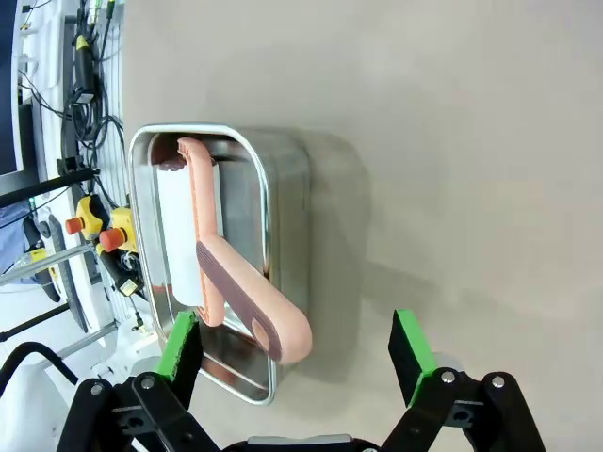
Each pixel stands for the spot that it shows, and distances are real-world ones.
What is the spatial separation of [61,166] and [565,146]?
95.5cm

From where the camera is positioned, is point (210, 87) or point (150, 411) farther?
point (210, 87)

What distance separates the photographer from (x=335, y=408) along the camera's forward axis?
10.14 inches

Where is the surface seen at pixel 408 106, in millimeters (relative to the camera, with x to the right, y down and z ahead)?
(54, -64, 161)

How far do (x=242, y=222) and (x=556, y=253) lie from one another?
0.659 feet

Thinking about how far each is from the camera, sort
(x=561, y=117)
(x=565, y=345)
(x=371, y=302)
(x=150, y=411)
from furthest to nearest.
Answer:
(x=371, y=302) → (x=565, y=345) → (x=561, y=117) → (x=150, y=411)

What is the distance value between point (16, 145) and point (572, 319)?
1057mm

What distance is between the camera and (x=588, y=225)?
123 mm

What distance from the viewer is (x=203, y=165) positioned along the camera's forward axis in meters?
0.198

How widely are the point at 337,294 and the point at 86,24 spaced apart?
2.515 feet

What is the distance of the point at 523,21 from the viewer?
0.113 metres

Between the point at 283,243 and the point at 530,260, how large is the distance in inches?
5.18

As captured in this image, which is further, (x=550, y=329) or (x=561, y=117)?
(x=550, y=329)

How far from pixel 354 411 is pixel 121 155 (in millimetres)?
615

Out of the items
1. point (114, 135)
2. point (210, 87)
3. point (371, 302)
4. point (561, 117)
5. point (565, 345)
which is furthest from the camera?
point (114, 135)

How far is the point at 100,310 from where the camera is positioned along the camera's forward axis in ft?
2.973

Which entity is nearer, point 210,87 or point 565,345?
point 565,345

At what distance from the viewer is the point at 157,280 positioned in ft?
0.839

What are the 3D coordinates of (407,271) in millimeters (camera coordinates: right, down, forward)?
(60, 23, 189)

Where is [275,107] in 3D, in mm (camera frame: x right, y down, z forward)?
(-17, -79, 207)

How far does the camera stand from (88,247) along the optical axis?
0.794 metres

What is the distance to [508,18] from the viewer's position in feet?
0.384

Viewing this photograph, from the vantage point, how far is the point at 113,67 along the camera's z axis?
54.8 centimetres
